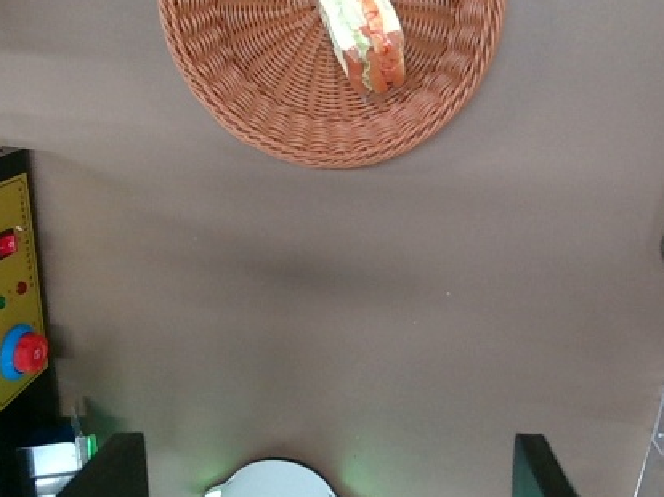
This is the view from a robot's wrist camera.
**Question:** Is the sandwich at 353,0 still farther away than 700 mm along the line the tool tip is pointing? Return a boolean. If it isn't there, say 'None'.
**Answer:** false

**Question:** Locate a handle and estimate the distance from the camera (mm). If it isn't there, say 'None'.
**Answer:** None

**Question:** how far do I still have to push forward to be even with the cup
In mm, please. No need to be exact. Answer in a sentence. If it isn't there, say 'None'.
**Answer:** None

